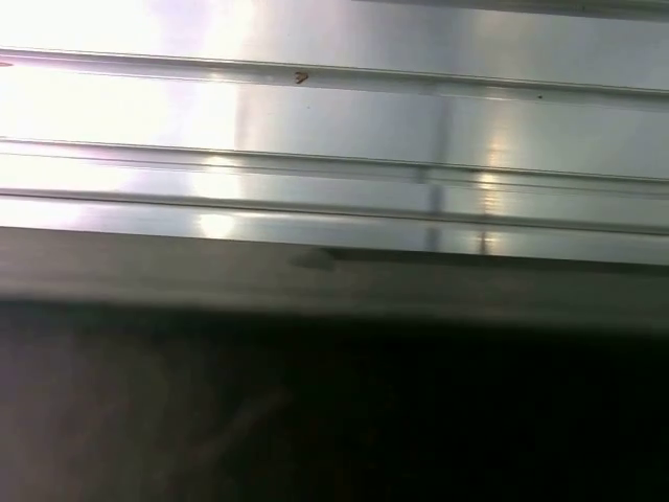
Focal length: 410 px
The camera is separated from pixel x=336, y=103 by 20 centimetres.
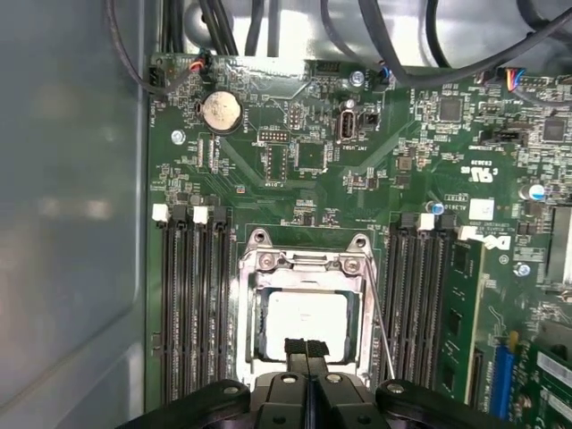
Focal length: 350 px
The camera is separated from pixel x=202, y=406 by 10 centimetres.
